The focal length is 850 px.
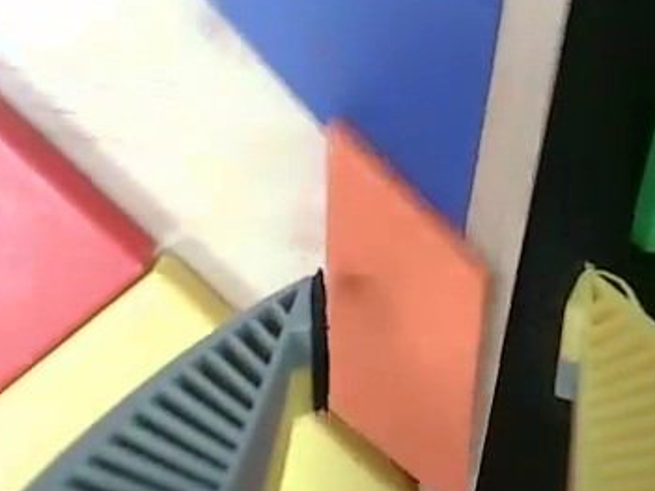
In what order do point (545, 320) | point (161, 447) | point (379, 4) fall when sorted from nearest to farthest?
point (161, 447) < point (379, 4) < point (545, 320)

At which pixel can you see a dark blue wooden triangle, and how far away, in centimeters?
(353, 55), 12.5 centimeters

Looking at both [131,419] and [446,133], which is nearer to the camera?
[131,419]

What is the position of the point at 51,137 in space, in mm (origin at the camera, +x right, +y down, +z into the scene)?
(-43, -17, 134)

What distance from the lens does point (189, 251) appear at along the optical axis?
5.65 inches

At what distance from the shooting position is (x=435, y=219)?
13.7cm

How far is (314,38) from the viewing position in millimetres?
124

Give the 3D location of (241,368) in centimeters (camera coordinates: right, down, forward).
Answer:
(-1.1, 1.5, 10.9)

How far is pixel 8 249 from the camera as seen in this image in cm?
13.6

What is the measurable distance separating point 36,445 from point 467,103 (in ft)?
0.319

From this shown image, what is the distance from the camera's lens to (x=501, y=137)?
130 millimetres

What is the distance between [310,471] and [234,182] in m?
0.057

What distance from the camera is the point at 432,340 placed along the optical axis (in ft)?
0.474

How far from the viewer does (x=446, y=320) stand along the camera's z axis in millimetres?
142

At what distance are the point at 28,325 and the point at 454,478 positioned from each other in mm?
79

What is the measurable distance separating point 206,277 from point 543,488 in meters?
0.078

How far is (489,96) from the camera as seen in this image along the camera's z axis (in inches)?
5.00

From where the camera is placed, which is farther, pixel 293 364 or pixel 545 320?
pixel 545 320
